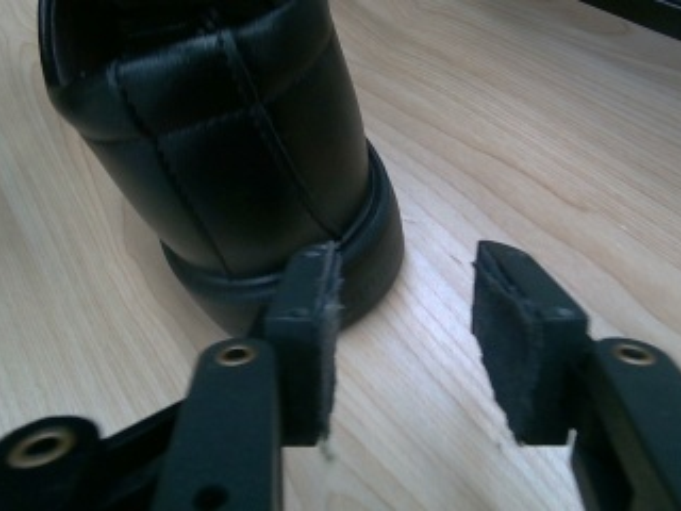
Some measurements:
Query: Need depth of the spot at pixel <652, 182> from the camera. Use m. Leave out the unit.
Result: 0.163
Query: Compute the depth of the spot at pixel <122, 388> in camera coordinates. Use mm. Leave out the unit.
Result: 168
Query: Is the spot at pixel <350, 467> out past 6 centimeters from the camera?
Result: Yep.
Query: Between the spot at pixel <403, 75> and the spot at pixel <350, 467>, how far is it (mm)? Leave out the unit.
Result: 172
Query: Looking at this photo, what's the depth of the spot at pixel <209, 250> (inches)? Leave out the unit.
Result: 5.3
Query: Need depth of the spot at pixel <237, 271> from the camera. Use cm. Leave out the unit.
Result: 13.1
